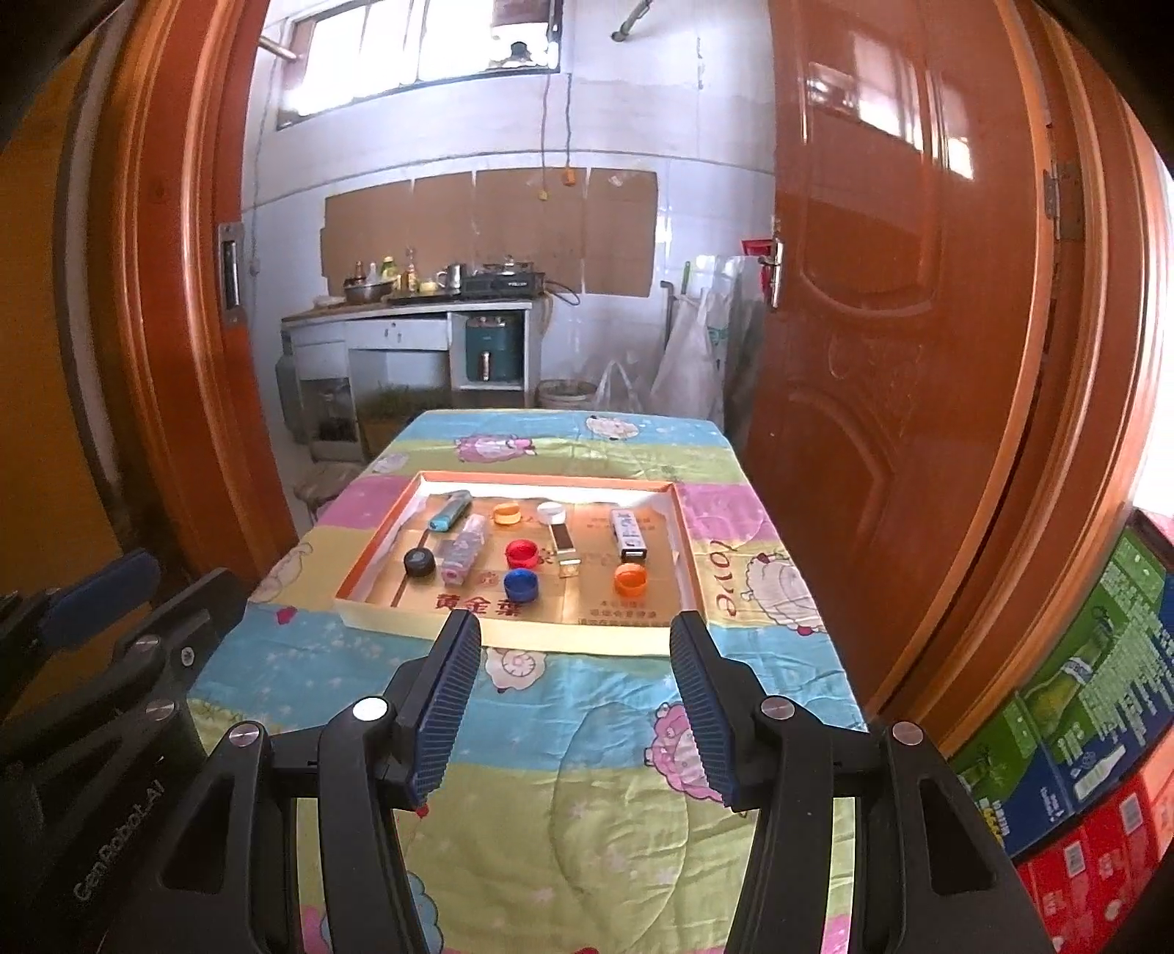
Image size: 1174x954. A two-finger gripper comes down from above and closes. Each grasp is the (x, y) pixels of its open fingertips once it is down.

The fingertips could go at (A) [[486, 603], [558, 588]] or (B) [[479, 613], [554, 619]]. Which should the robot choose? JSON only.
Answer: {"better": "A", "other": "misses"}

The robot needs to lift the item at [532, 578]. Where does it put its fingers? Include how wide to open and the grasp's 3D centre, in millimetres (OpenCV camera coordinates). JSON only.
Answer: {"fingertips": [[492, 592], [551, 589]], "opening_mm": 51, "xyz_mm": [-50, 77, 389]}

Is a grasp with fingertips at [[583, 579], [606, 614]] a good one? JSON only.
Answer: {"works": false, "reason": "misses"}

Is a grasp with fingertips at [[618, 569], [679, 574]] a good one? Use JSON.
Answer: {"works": false, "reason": "slips"}

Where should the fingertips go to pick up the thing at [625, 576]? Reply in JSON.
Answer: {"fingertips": [[601, 583], [657, 589]]}

